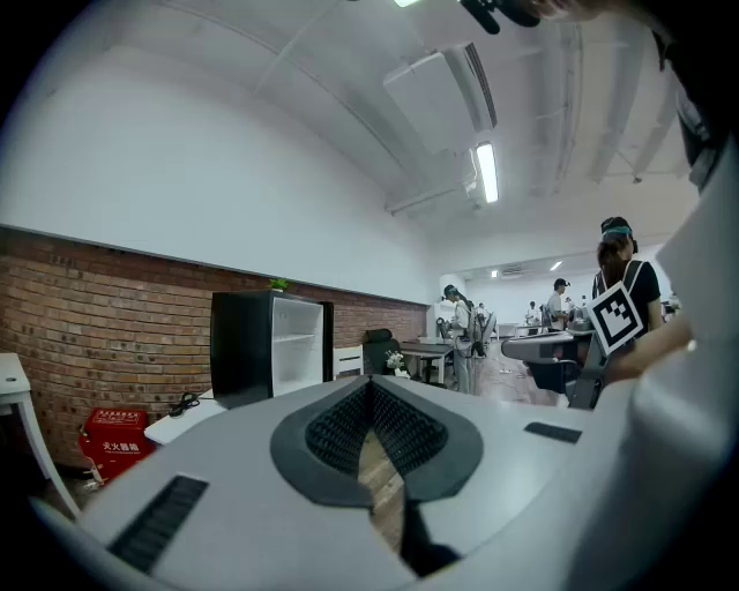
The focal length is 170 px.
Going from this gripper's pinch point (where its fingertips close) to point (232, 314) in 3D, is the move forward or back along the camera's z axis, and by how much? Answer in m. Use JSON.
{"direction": "forward", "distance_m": 0.424}

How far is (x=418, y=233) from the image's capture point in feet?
10.954

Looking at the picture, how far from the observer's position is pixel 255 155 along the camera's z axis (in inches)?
39.22

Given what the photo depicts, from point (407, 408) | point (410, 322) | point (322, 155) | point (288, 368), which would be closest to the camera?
point (407, 408)

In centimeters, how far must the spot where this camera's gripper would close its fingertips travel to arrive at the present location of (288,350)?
90.7

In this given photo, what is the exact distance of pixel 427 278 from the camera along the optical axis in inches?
134.55

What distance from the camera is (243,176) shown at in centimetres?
93.8

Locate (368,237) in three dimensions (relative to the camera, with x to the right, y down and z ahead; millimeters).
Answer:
(-1, -671, 2021)

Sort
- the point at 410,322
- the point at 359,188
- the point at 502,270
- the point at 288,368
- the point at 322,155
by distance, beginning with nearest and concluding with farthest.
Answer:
the point at 288,368 → the point at 322,155 → the point at 359,188 → the point at 410,322 → the point at 502,270

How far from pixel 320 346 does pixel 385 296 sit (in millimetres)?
1405

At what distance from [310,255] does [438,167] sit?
2209 millimetres

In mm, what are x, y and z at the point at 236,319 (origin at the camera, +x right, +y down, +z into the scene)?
(-470, 92, 527)

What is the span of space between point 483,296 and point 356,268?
499.8cm

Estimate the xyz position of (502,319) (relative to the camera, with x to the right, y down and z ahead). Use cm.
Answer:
(412.1, 80.1, 457.2)

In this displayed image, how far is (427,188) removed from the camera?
2533mm

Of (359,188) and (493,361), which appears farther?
(493,361)

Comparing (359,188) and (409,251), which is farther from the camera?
(409,251)

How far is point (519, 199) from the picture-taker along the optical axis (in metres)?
2.428

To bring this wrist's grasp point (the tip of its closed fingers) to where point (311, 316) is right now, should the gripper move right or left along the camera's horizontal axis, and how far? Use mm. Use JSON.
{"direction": "left", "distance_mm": 307}

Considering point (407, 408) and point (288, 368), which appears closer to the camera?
point (407, 408)

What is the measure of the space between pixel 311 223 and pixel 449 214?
3.004 m

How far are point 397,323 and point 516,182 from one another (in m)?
3.069

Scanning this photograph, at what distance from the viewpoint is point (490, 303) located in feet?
15.918

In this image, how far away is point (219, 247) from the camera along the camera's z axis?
33.32 inches

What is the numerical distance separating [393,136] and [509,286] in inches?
207.35

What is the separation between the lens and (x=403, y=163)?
6.656 ft

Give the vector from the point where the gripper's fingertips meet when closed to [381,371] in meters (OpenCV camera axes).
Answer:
(0.120, 0.737, 1.563)
